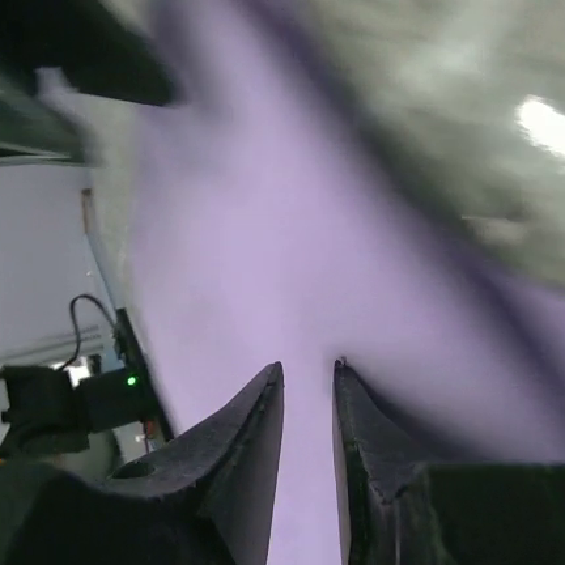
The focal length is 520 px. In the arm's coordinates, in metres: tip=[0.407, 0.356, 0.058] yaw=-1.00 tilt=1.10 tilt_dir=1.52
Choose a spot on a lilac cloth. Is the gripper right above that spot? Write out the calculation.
Lilac cloth: at (279, 249)
Spot straight below the gripper: (368, 358)
Offset right in the image ≈ -0.059 m
Offset up in the image ≈ 0.024 m
Image right, in the arm's axes = (cos(yaw), sin(yaw)) = (cos(-1.00), sin(-1.00)) = (0.540, -0.841)
Image up, in the arm's axes = (-sin(yaw), cos(yaw)) = (0.841, 0.540)
Move = offset right × image right + offset up × image up = -0.059 × (0.540, -0.841) + 0.024 × (0.841, 0.540) = (-0.012, 0.063) m
Target = tip + move = (0.407, 0.356) + (-0.012, 0.063) = (0.395, 0.419) m
Distance to move = √((-0.012)² + 0.063²) = 0.064 m
Lined up (within 0.02 m)? 0.064 ≥ 0.02, so no
